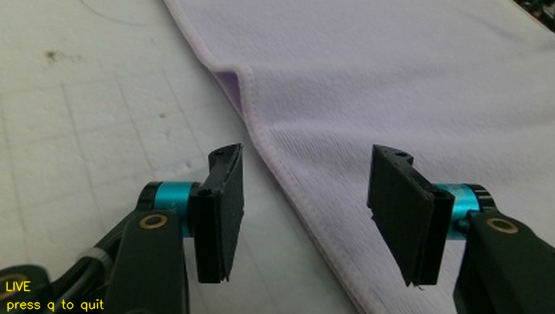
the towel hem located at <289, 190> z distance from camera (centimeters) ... 12.0
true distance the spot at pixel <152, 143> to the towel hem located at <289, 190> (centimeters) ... 5.6
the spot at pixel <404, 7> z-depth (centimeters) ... 26.2
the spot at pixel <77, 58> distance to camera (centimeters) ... 12.7
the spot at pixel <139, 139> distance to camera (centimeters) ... 11.6
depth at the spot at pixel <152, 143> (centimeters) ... 11.7
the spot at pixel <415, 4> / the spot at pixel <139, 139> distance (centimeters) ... 27.5
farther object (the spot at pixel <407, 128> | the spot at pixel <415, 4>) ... spot at pixel <415, 4>
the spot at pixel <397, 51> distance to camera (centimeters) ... 21.3
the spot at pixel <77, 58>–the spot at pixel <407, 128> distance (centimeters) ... 16.6
